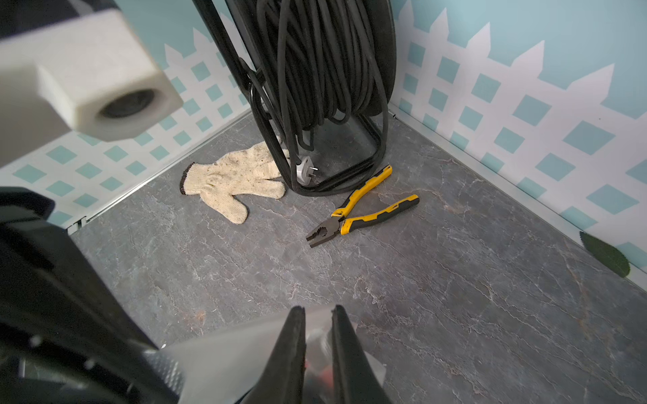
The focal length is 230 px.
### How far forward must the end effector still travel before its fingertips draw level with the knitted glove? Answer in cm.
33.5 cm ahead.

### Is the knitted glove to the gripper's left or to its right?
Left!

